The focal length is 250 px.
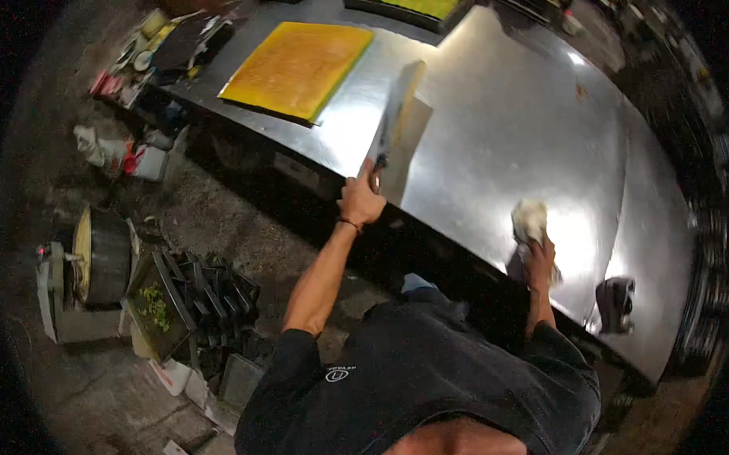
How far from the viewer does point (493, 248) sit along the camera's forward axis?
0.566 m

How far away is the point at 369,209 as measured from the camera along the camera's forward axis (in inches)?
18.27

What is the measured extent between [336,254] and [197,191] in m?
1.630

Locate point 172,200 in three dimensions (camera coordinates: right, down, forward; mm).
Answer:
(-1532, -220, 1512)

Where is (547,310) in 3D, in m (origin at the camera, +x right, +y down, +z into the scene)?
(0.406, 0.183, 0.412)

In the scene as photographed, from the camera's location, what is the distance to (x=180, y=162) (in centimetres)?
155.6

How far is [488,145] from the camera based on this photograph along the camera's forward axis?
596 mm

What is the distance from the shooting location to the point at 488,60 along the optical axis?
0.637m

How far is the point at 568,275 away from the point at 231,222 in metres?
1.702

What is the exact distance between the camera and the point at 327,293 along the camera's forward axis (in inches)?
16.09

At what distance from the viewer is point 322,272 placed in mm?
404

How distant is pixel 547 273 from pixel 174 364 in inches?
78.30

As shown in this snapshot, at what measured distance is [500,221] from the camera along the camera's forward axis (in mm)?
570

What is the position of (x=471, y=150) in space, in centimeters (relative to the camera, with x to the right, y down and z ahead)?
(28.9, -21.1, 59.9)

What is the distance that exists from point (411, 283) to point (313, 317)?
0.447 m

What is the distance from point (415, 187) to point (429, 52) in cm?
49.8

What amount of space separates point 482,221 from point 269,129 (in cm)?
65.3

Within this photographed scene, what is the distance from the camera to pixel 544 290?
1.505ft

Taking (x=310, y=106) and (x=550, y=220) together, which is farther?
(x=310, y=106)
